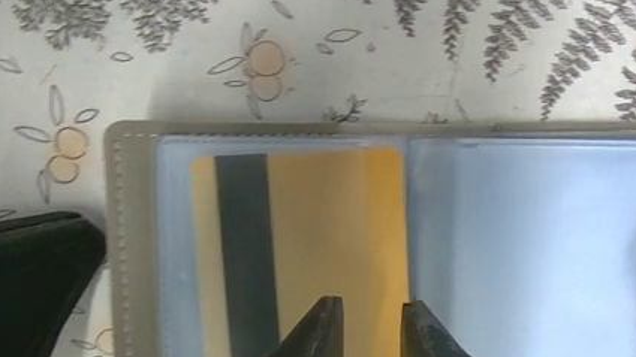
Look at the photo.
1. Looking at this image, would you say the gold credit card located at (332, 244) sits within 3.5 centimeters of the gripper's fingertips in a direct line? Answer in JSON.
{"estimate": true}
2. Estimate from the photo: is the card holder located at (407, 274) more than 1 centimeter from the gripper's fingertips in a straight line? Answer in JSON.
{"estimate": true}
